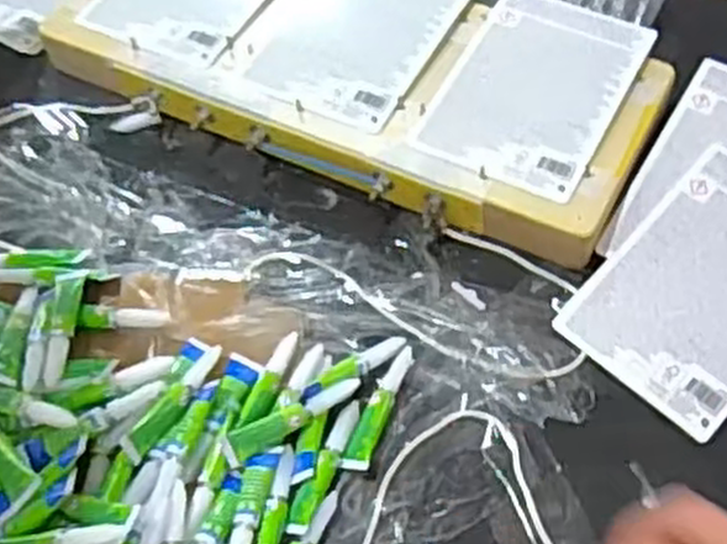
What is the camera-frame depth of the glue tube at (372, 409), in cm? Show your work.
Edges: (405, 345), (351, 472)
Physical size parallel to the image plane ≈ 8.0 cm
Size in the image = √((405 − 351)² + (472 − 345)²) = 138 px
Focal length ≈ 930 px
Depth = focal length × physical size ÷ size in the image = 930 × 8.0 ÷ 138 = 53.9 cm
